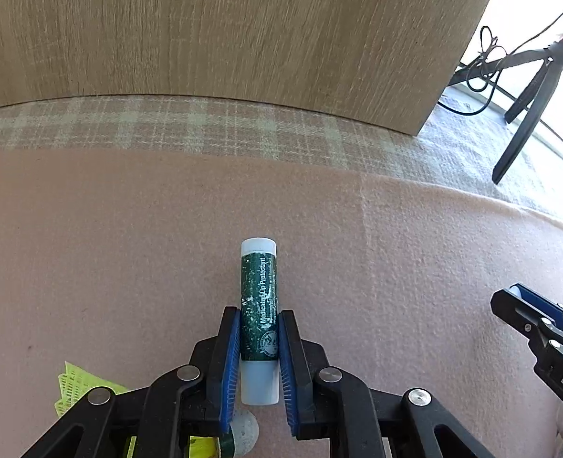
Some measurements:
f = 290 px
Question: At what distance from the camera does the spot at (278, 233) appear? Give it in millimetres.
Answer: 159

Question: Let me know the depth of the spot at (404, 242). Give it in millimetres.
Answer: 178

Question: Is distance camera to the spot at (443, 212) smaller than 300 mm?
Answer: Yes

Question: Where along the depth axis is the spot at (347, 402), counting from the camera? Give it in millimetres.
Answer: 65

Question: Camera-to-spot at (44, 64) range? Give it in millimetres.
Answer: 133

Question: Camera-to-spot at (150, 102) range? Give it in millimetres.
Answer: 178

